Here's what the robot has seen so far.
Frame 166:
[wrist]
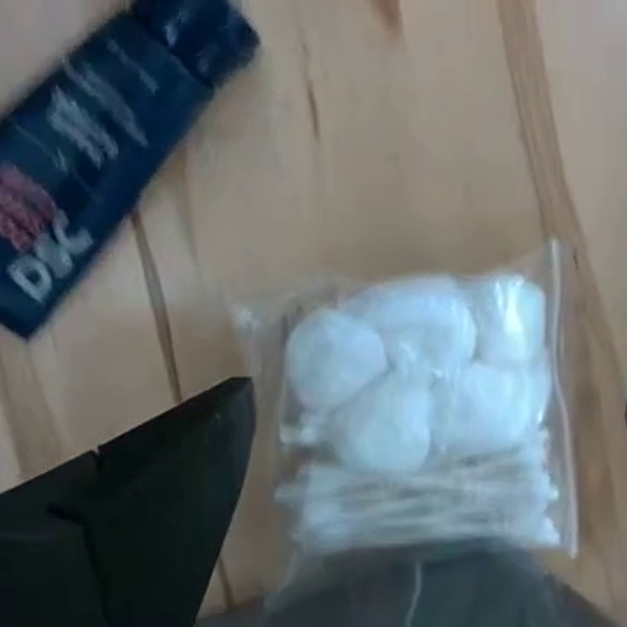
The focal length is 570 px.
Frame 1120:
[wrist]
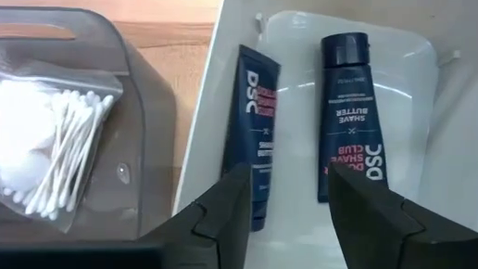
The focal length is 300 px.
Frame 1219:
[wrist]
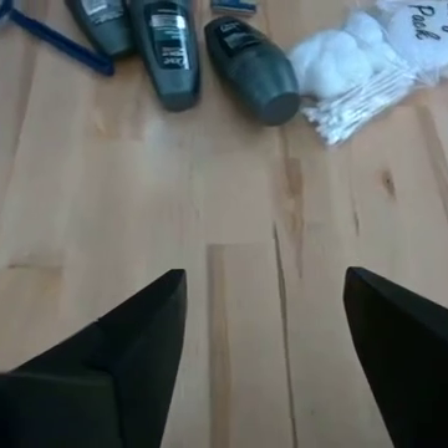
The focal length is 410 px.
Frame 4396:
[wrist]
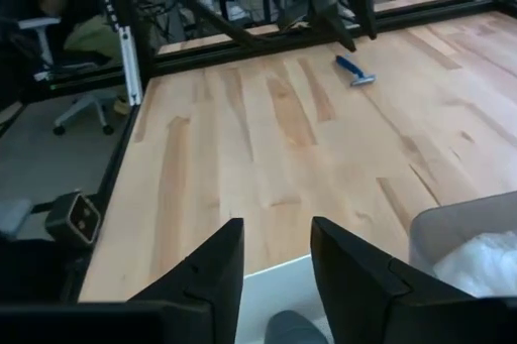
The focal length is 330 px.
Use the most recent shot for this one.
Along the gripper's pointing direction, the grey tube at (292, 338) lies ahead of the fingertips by 6 cm.
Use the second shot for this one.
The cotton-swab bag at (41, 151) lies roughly 16 cm from the fingertips.
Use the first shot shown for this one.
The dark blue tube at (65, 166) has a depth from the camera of 14 cm.
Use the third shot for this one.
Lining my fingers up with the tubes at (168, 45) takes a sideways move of 6 cm to the left.
